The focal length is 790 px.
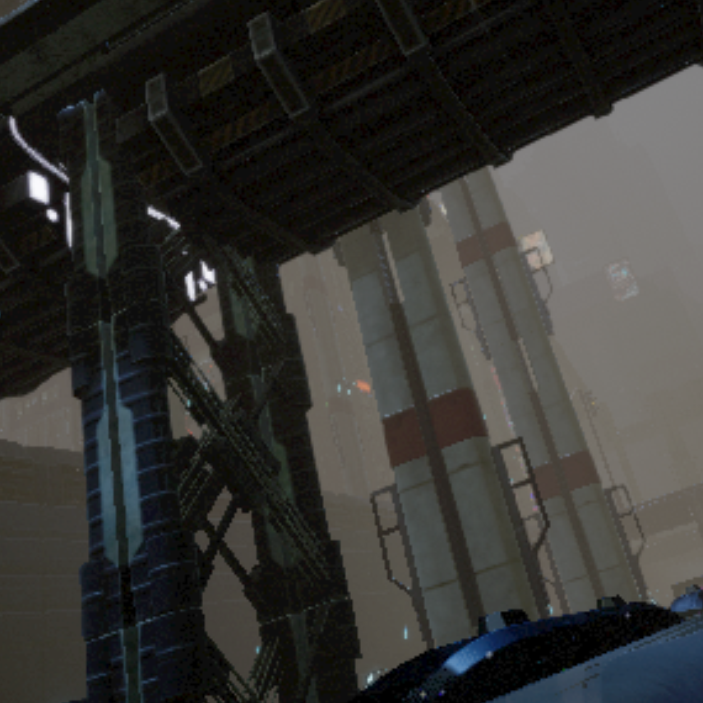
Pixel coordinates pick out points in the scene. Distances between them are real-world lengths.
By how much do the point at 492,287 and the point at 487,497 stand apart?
1387 cm

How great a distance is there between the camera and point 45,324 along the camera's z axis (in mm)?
10688

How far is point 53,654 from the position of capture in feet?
73.6

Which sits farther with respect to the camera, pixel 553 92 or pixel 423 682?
pixel 553 92

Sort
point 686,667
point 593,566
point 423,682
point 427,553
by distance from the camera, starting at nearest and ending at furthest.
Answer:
1. point 423,682
2. point 686,667
3. point 427,553
4. point 593,566

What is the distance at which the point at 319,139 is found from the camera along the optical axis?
26.5 ft

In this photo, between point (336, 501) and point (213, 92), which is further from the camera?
point (336, 501)

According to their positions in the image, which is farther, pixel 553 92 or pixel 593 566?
pixel 593 566

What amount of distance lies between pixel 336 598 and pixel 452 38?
6265 millimetres

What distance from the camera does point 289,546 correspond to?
973 centimetres

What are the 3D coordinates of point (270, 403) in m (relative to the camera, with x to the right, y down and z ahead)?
(-0.98, 0.60, 10.38)

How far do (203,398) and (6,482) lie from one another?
16976 mm

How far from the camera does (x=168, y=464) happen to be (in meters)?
7.73

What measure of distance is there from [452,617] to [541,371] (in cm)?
1286

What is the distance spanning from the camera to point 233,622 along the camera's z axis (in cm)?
2856

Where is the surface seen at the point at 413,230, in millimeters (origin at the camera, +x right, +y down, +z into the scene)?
(1538, -2937, 18485)

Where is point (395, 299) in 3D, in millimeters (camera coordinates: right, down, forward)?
(1116, -1281, 18311)

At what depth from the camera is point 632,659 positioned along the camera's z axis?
9.08 meters

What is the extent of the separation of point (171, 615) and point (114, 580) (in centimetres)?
75

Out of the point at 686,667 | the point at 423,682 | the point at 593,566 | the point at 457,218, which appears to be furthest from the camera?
the point at 457,218

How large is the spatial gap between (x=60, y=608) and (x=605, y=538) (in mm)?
15845

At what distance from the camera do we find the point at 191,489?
9.09 m

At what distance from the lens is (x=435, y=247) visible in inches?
2744
